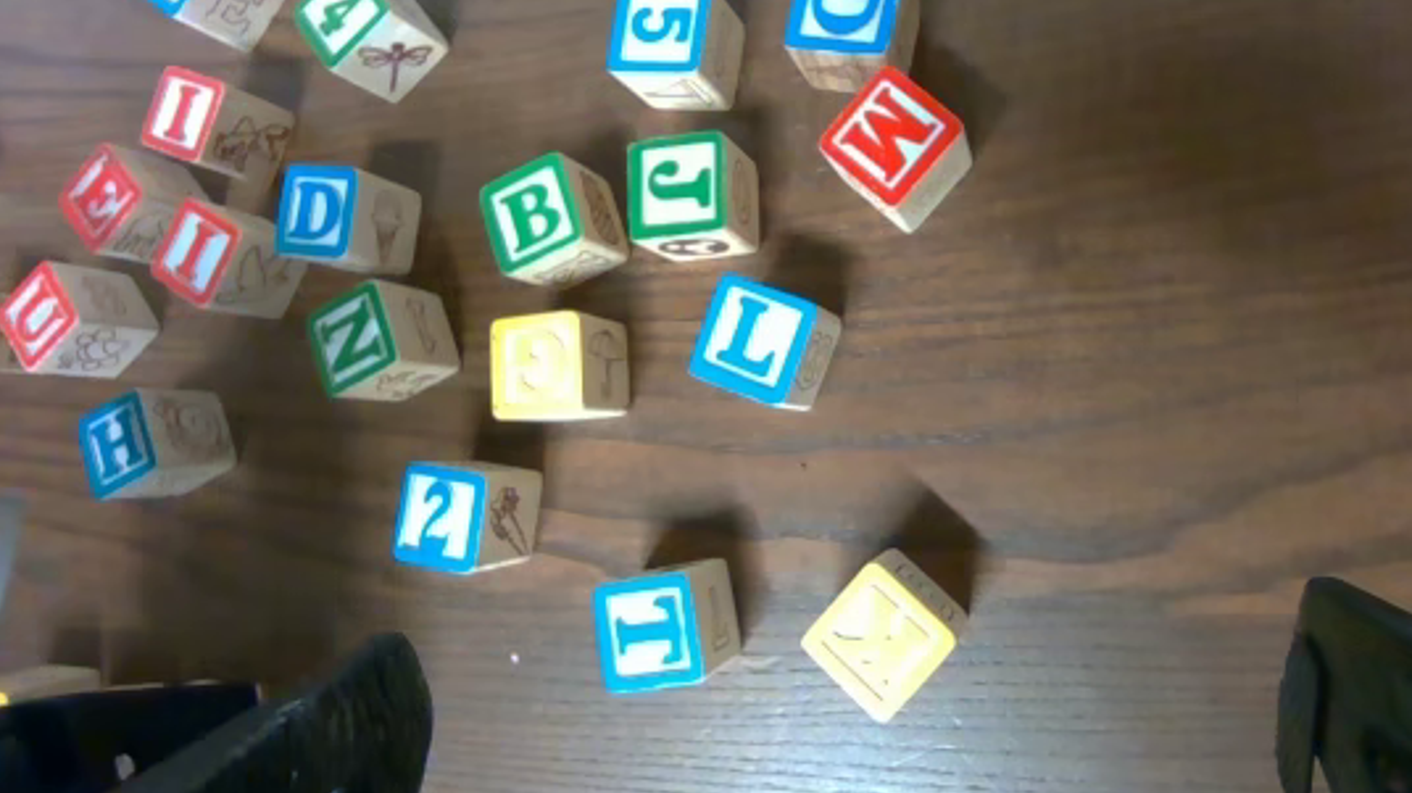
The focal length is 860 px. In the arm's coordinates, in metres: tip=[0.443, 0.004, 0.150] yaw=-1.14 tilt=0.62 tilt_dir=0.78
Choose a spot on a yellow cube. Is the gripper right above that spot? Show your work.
Yellow cube: at (881, 638)
Going straight down, the gripper lands at: (961, 566)
Error right in the image ≈ -0.018 m
Error up in the image ≈ -0.016 m
Image right, in the arm's axes = (cos(yaw), sin(yaw)) = (cos(-1.14), sin(-1.14)) = (0.418, -0.909)
Image up, in the arm's axes = (-sin(yaw), cos(yaw)) = (0.909, 0.418)
Move = error right × image right + error up × image up = -0.018 × (0.418, -0.909) + (-0.016) × (0.909, 0.418) = (-0.022, 0.010) m
Goal = tip + move = (0.443, 0.004) + (-0.022, 0.010) = (0.421, 0.014) m
Distance to move = √((-0.022)² + 0.010²) = 0.024 m
Lined up (within 0.02 m)? 0.024 ≥ 0.02, so no
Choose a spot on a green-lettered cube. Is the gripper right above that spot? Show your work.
Green-lettered cube: at (694, 217)
Going straight down, the gripper lands at: (961, 566)
Error right in the image ≈ -0.071 m
Error up in the image ≈ 0.097 m
Image right, in the arm's axes = (cos(yaw), sin(yaw)) = (cos(-1.14), sin(-1.14)) = (0.418, -0.909)
Image up, in the arm's axes = (-sin(yaw), cos(yaw)) = (0.909, 0.418)
Move = error right × image right + error up × image up = -0.071 × (0.418, -0.909) + 0.097 × (0.909, 0.418) = (0.058, 0.105) m
Goal = tip + move = (0.443, 0.004) + (0.058, 0.105) = (0.501, 0.109) m
Distance to move = √(0.058² + 0.105²) = 0.120 m
Lined up (within 0.02 m)? 0.120 ≥ 0.02, so no
